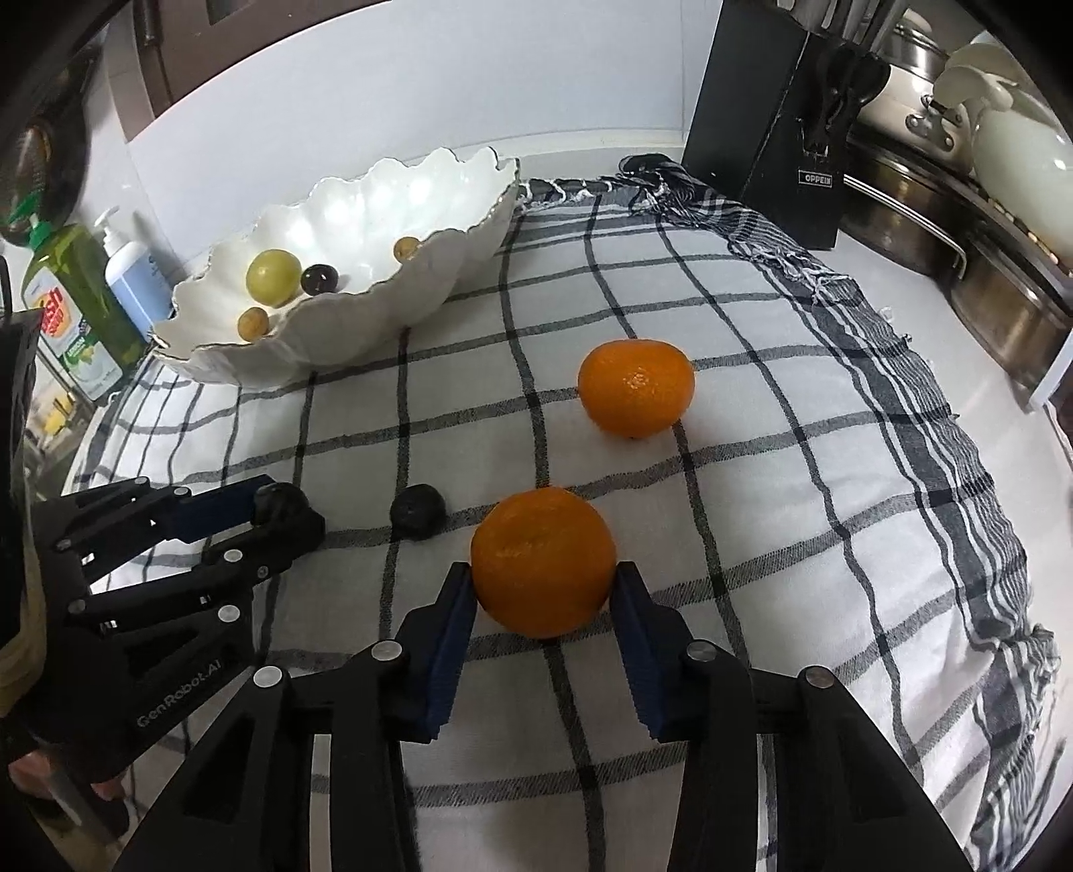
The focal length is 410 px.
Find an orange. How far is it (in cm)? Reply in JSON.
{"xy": [542, 552], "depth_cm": 10.6}
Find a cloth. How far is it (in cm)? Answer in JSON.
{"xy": [817, 513], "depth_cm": 14.3}
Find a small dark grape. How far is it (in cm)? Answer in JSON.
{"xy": [318, 280], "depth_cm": 24.5}
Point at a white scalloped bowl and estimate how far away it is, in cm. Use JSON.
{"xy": [444, 201], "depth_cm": 28.6}
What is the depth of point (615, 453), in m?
0.169
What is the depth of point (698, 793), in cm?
4.4
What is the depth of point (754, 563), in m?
0.135
